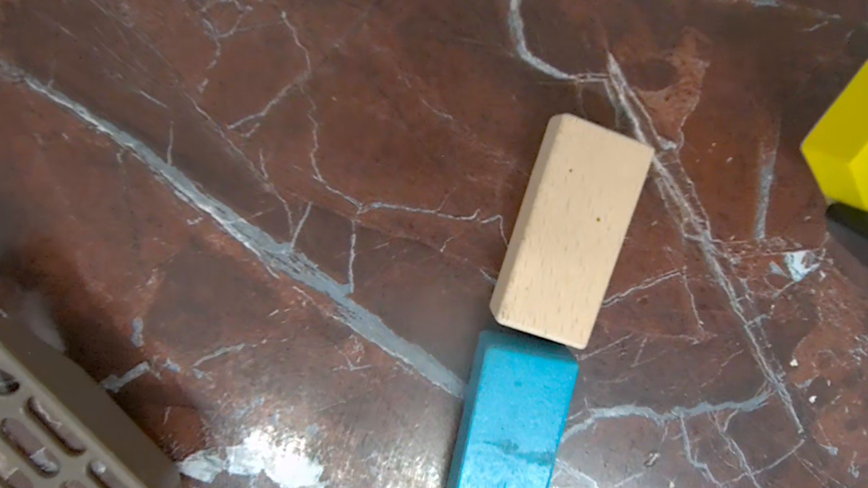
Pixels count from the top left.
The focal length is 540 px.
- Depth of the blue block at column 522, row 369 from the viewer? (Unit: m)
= 0.159
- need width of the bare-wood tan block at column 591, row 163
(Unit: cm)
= 3.1
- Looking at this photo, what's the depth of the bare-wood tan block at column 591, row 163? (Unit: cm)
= 15.2
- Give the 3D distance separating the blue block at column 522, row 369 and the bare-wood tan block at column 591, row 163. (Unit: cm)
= 5.9
